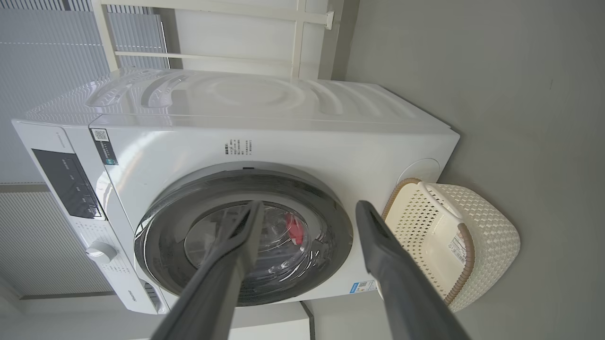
<question>The point at (149, 296) — depth (metres)? Return JSON.</question>
<answer>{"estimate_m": 0.633}</answer>
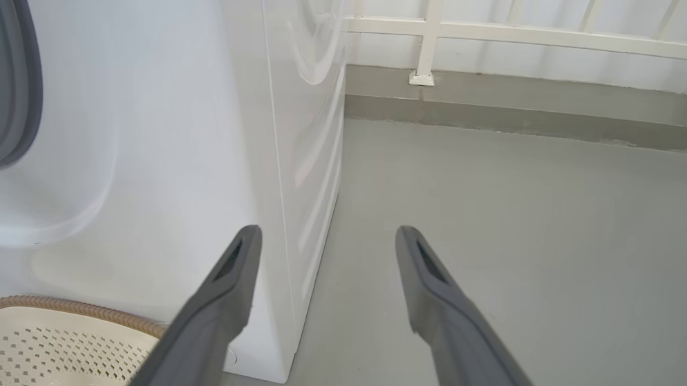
<question>The point at (88, 29) — depth (metres)? Return JSON.</question>
<answer>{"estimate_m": 0.180}</answer>
